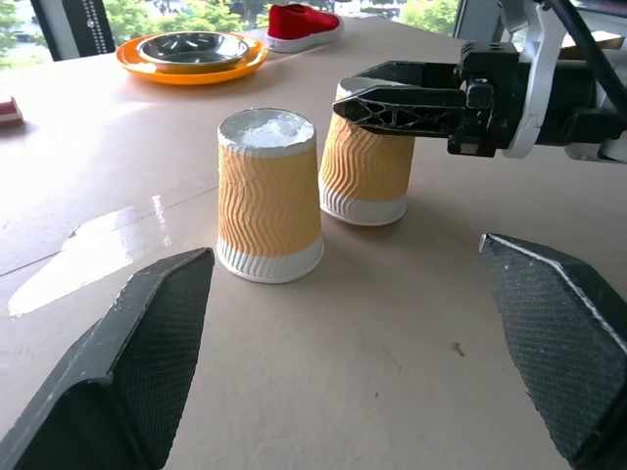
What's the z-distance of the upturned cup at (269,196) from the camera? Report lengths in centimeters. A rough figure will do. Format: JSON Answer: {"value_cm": 22}
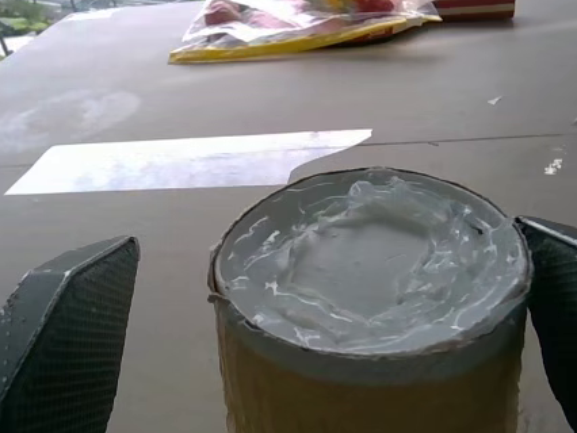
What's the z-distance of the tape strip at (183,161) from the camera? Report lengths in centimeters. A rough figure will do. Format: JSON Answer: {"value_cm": 34}
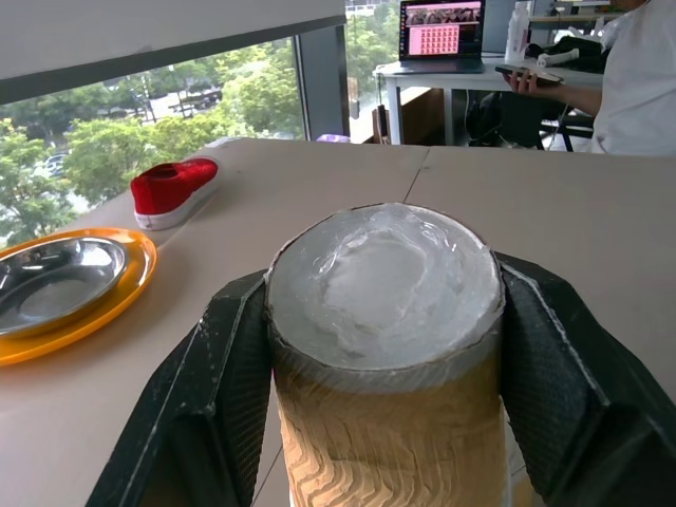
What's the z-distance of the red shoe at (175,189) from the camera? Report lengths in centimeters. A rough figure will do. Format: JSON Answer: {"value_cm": 54}
